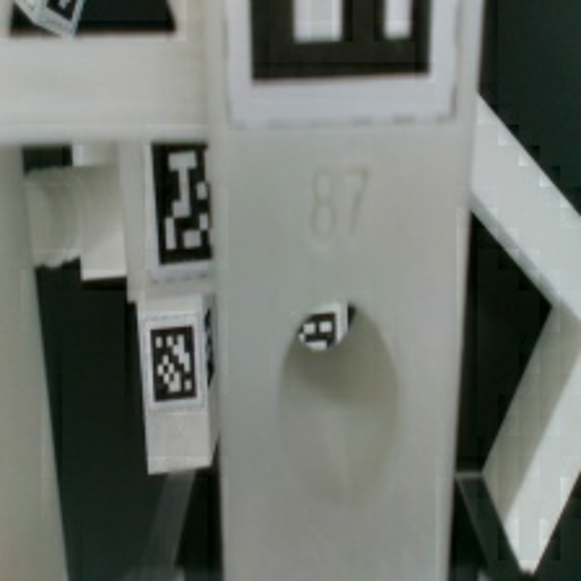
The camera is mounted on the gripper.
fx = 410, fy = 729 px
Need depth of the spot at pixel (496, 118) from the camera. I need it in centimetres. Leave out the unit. 18.9
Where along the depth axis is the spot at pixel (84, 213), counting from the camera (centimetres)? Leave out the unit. 11.8
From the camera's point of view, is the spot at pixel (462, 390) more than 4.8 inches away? yep
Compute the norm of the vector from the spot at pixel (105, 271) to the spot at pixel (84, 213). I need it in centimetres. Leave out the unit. 3.5
